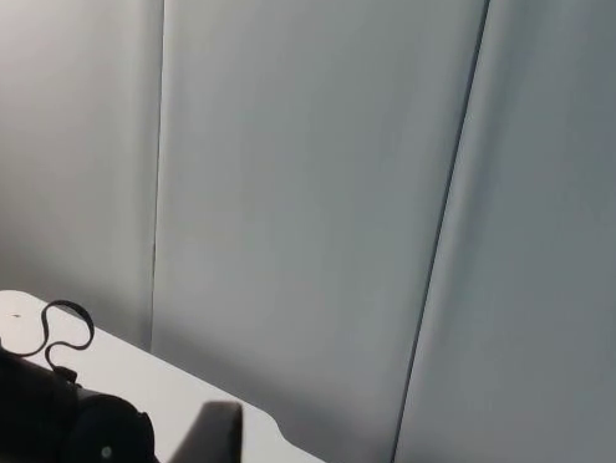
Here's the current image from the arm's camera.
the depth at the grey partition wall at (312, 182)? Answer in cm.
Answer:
84.5 centimetres
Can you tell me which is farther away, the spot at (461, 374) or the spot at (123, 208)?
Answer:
the spot at (123, 208)
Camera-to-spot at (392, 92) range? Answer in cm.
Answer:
75.6 centimetres
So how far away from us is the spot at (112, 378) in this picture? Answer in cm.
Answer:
94.6 centimetres
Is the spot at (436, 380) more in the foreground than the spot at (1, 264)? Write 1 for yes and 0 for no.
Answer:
1
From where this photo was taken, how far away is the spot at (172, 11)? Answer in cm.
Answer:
89.1 centimetres
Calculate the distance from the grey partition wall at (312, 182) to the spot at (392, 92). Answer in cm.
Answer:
14.3 centimetres
